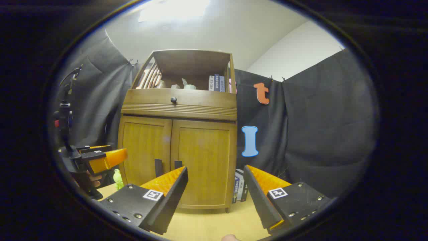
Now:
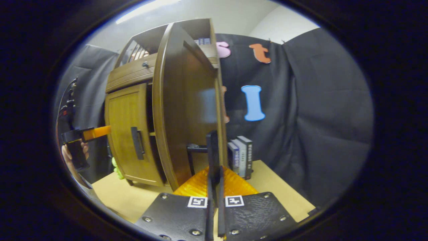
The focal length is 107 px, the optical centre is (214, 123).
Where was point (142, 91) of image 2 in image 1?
[167, 127]
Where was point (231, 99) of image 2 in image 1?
hidden
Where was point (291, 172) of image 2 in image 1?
hidden
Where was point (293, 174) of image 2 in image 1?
hidden
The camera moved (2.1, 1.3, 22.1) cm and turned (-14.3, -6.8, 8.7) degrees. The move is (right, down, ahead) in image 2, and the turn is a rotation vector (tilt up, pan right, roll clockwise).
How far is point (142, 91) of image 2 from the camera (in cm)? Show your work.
Match in image 1: (167, 127)
Lens distortion: too large to triangulate
Depth ≈ 20.0 cm
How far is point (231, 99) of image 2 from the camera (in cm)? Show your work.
Match in image 1: hidden, so can't triangulate
Depth ≈ 76.5 cm
